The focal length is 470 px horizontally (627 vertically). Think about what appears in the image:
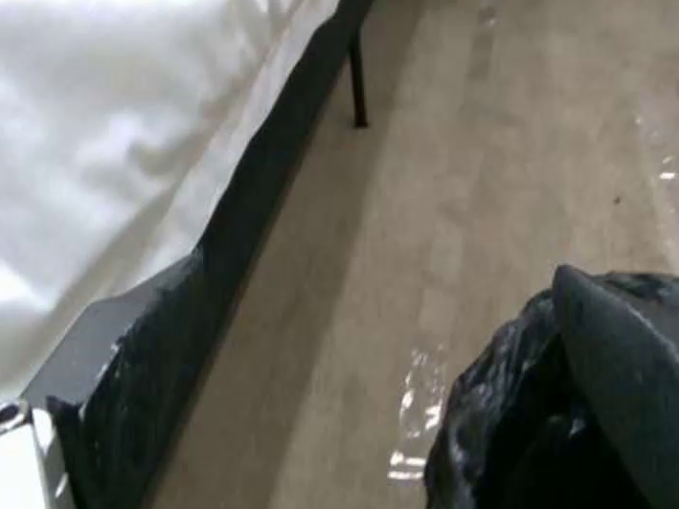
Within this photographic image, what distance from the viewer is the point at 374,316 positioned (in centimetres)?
68.1

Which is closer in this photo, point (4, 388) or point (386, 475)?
point (4, 388)

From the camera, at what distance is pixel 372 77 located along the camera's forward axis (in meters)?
1.113

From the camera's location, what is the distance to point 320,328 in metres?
0.682

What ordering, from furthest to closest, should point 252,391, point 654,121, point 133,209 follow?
point 654,121 > point 252,391 > point 133,209

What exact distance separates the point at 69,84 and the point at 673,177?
88.7 cm

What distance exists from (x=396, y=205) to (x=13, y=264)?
689 mm

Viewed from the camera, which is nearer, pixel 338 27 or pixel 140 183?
pixel 140 183

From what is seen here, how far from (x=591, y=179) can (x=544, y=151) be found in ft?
0.312

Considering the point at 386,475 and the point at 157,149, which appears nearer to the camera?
the point at 157,149

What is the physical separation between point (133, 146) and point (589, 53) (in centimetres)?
109.7

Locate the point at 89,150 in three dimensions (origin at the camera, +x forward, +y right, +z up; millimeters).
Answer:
(208, -111, 35)

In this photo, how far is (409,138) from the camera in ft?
3.099

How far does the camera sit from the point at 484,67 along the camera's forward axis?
107.5 cm

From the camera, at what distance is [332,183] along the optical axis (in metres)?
0.885

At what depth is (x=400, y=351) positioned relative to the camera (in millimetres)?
638

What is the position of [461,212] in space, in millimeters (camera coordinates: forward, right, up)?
(790, 205, 52)

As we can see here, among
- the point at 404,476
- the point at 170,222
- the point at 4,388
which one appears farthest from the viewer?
the point at 404,476

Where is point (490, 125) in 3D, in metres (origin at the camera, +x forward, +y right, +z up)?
(0.931, 0.299, 0.191)

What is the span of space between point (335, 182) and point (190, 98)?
0.617 metres

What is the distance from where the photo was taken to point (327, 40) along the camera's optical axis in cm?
66.2

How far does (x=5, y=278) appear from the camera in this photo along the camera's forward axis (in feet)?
0.559
